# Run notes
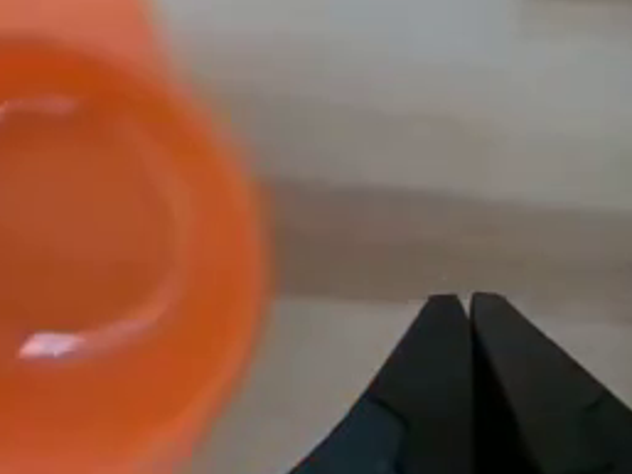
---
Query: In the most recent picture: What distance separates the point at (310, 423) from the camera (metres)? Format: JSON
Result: {"answer_m": 0.147}
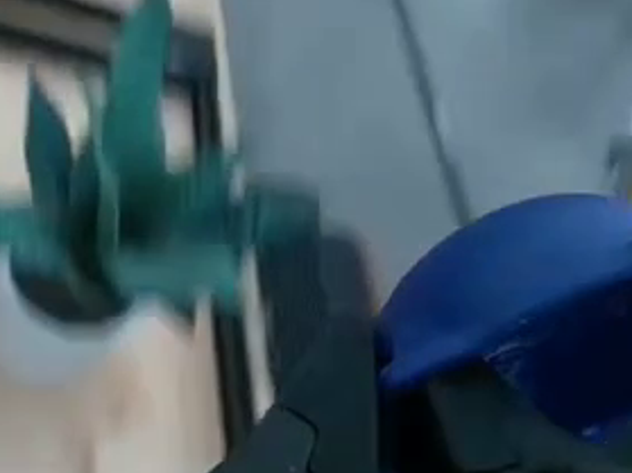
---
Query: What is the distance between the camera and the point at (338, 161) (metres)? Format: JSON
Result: {"answer_m": 2.170}
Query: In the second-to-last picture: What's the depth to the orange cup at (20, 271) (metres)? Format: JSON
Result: {"answer_m": 0.135}
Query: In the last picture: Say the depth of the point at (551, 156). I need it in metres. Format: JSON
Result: {"answer_m": 2.874}
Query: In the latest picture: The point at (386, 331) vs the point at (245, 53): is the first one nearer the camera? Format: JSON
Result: {"answer": true}
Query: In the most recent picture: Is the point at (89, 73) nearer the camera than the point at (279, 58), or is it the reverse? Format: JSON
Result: {"answer": "point at (89, 73)"}
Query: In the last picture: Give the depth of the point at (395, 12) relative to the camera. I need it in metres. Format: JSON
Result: {"answer_m": 2.763}
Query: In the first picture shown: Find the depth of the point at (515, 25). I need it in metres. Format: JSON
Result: {"answer_m": 0.142}
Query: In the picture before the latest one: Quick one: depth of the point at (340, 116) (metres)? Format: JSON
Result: {"answer_m": 0.140}
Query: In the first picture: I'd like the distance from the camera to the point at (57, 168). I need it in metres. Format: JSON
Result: {"answer_m": 0.134}
